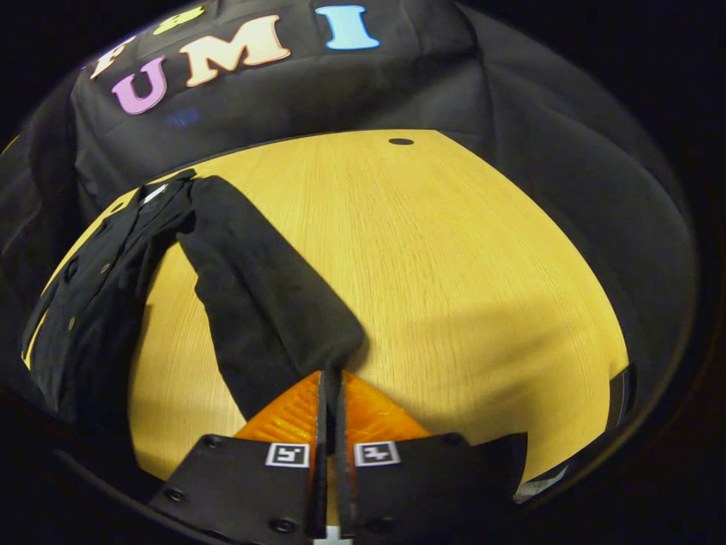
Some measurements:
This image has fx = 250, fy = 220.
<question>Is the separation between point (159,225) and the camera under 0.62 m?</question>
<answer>yes</answer>
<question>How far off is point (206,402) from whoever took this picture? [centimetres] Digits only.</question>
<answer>13.0</answer>
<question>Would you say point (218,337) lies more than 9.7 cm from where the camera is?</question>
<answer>yes</answer>
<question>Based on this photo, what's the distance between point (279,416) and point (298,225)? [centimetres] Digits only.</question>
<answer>22.2</answer>
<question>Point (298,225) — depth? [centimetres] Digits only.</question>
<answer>26.4</answer>
